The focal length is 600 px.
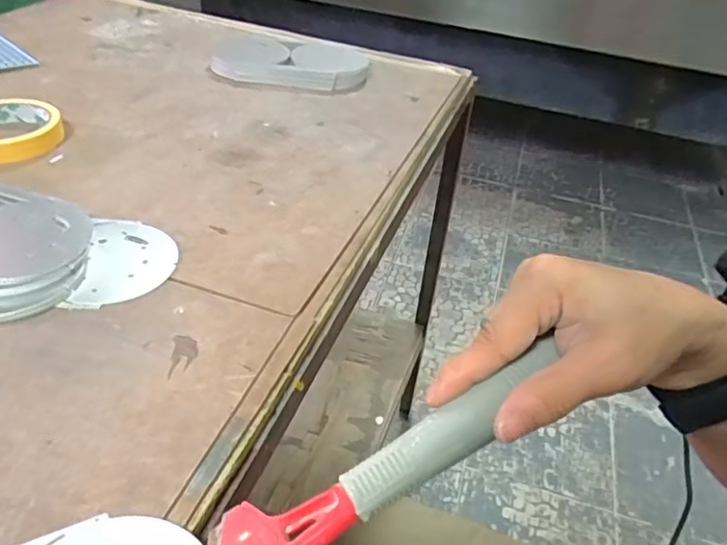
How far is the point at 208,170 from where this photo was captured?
56.1 cm

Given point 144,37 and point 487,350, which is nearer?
point 487,350

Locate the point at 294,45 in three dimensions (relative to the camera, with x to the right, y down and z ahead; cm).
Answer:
(-9.0, -29.3, 77.2)

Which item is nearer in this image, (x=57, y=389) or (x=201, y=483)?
(x=201, y=483)

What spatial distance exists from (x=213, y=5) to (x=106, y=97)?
152.2cm

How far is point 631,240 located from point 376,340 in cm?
107.4

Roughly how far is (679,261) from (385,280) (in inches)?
34.89

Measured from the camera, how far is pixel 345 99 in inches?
27.93

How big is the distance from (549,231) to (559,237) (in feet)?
0.117

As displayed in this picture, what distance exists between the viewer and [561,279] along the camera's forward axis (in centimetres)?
26.8

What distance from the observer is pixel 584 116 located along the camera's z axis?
1735 millimetres

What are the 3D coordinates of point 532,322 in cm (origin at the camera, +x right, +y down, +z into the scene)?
(7.6, 2.2, 27.0)

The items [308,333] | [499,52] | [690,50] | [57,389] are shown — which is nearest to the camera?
[57,389]

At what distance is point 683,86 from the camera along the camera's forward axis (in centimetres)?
150.9

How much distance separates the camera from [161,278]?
434 mm

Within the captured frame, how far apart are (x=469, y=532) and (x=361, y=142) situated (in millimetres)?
394

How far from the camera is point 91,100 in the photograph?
2.149ft

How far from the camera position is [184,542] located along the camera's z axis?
28.2 cm

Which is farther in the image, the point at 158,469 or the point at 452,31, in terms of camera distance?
the point at 452,31

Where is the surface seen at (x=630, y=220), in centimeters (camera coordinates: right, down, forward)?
(83.0, -16.0, 187.3)

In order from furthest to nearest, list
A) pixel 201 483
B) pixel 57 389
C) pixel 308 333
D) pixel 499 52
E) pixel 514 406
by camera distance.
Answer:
pixel 499 52
pixel 308 333
pixel 57 389
pixel 201 483
pixel 514 406

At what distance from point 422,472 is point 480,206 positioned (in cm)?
169.9

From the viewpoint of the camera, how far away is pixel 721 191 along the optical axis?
1.878 meters
